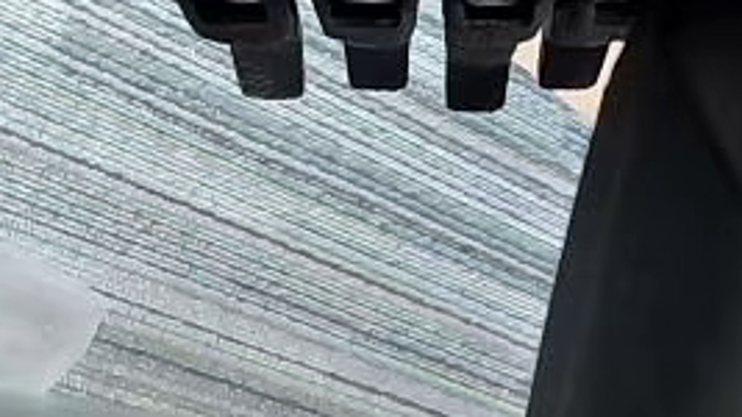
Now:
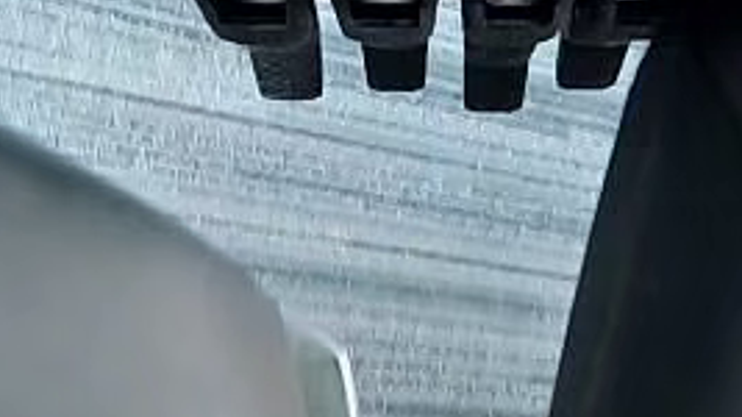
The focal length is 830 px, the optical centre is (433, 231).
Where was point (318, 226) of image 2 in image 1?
[299, 351]
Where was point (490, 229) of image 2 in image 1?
[471, 385]
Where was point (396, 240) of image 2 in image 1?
[374, 379]
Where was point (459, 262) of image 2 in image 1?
[434, 414]
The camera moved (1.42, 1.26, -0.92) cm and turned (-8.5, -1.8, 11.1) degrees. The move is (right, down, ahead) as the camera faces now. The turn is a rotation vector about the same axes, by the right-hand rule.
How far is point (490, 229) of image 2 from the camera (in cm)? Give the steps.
Match in image 1: (471, 385)
Lens distortion: small
Without the rotation = (471, 385) rotated by (8.5, 1.8, -11.1) degrees = (513, 249)
Parallax in x = 513 - 490 = 23 px
Pixels from centre = 513 - 433 = 80 px
Depth = (focal length · move right - pixels from centre · move ahead) / parallax = (830 · 1.42 - 80 · (-0.92)) / 23 = (1178.6 - (-73.6)) / 23 = 1252.2 / 23 = 54.4 cm
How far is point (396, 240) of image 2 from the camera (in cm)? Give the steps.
Match in image 1: (374, 379)
Lens distortion: small
Without the rotation = (374, 379) rotated by (8.5, 1.8, -11.1) degrees = (418, 261)
Parallax in x = 418 - 396 = 22 px
Pixels from centre = 418 - 433 = -15 px
Depth = (focal length · move right - pixels from centre · move ahead) / parallax = (830 · 1.42 - (-15) · (-0.92)) / 22 = (1178.6 - 13.8) / 22 = 1164.8 / 22 = 52.9 cm
